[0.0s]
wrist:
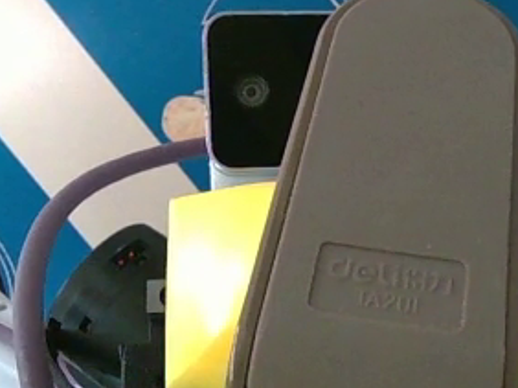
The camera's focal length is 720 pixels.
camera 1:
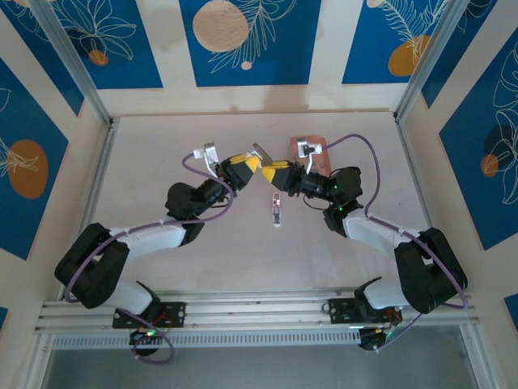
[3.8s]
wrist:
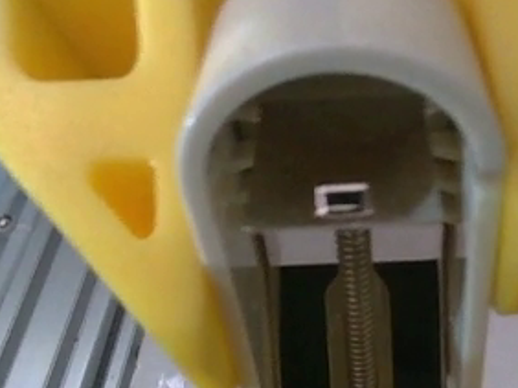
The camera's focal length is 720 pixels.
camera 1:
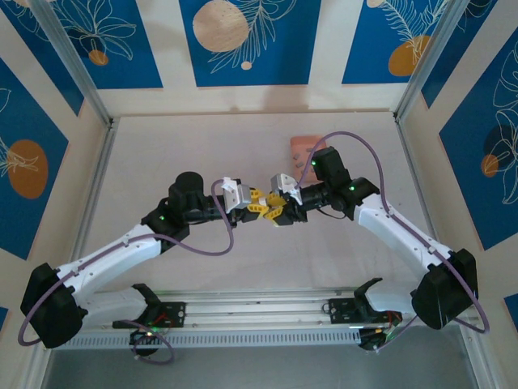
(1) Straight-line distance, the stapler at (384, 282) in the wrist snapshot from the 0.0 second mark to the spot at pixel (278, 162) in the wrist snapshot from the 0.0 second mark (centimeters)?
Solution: 11.7
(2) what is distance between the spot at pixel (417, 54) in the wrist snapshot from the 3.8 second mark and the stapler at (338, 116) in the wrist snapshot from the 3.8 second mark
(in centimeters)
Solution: 1.5
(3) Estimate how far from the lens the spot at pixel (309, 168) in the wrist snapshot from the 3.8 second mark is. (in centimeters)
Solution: 5.9
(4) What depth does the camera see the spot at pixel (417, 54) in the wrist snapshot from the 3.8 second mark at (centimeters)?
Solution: 4.5
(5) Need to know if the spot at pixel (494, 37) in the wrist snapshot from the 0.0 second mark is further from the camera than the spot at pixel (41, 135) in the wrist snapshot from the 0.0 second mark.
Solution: no
